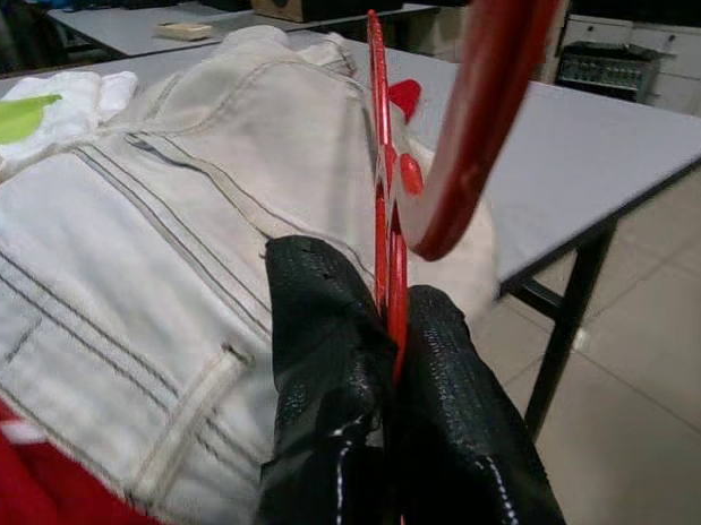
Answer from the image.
**Question:** how far the surface at (26, 274) from the surface at (27, 246)
Tell me briefly.
**Answer:** Looks like 0.5 inches.

**Question:** Are the camera and the surface at (117, 121) more than 17 inches apart? Answer yes or no.
**Answer:** no

**Question:** Report the depth value at the surface at (27, 246). Answer in a sentence.
**Answer:** The camera is 6.7 inches from the surface at (27, 246).

**Question:** camera distance: the surface at (26, 274) less than the surface at (189, 401)? Answer yes or no.
**Answer:** no

**Question:** Measure the surface at (144, 239) to the surface at (148, 148), straight line. Answer in a sentence.
**Answer:** They're about 3.1 inches apart.

**Question:** dist the surface at (117, 121) to the surface at (189, 401)? Tell me briefly.
**Answer:** Looks like 10.2 inches.

**Question:** distance camera the surface at (148, 148)
Tell me briefly.
**Answer:** Maybe 9.1 inches.

**Question:** Give the depth of the surface at (144, 239) relative to the camera. Answer in a sentence.
**Answer:** It's 6.8 inches away.

